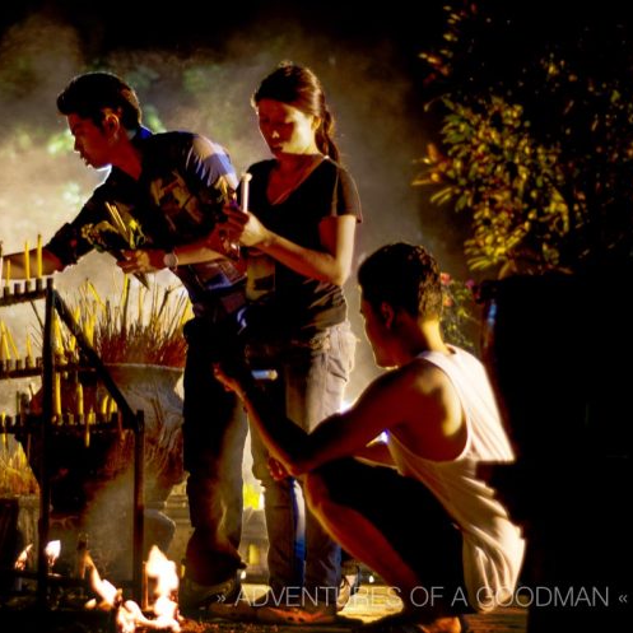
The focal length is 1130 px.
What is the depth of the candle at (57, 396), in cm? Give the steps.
Edges: (56, 372), (57, 415)
Real size ≈ 19.8 cm
Size in pixels = √((57 - 56)² + (415 - 372)²) = 43 px
Depth = focal length · real size / size in pixels = 1130 · 19.8 / 43 = 520.3 cm
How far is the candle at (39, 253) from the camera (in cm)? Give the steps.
Edges: (39, 234), (39, 278)
Real size ≈ 21.4 cm
Size in pixels = 278 - 234 = 44 px
Depth = focal length · real size / size in pixels = 1130 · 21.4 / 44 = 549.6 cm
